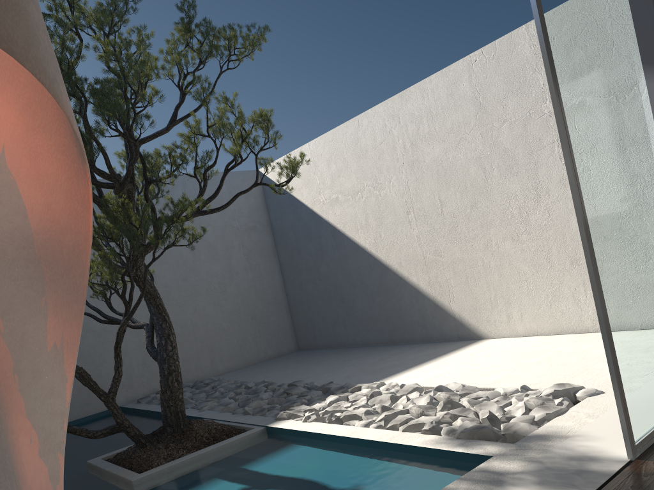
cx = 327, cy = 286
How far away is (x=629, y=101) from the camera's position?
2.66 meters

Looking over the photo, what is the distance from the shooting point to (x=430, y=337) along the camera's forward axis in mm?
6383

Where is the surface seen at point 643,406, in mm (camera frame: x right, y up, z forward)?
(1327, -504, 2369)

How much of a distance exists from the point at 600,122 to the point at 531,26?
2927 millimetres

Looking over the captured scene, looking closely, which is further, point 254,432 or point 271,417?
point 271,417

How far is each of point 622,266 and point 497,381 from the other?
68.3 inches

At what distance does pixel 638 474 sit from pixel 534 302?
3.36 m

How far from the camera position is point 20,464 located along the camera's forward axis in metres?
0.29

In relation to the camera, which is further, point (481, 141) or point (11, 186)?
point (481, 141)

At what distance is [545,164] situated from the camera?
16.4 ft

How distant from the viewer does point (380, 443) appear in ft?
10.5

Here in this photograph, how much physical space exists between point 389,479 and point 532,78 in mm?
3847

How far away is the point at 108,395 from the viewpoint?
3.83 metres

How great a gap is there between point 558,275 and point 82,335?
17.1 ft

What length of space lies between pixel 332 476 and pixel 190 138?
2.16 m

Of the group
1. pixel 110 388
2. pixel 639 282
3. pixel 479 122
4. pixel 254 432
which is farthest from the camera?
pixel 479 122

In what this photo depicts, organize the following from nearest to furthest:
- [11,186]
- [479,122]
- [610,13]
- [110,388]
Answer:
[11,186]
[610,13]
[110,388]
[479,122]

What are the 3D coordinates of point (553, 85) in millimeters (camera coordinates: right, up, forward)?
(888, 785, 2215)

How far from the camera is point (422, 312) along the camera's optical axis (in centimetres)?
641

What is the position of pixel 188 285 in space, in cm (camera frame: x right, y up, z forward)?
(-184, 1, 748)

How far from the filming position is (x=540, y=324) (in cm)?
531

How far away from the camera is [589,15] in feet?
8.24

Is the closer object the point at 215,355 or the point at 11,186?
the point at 11,186
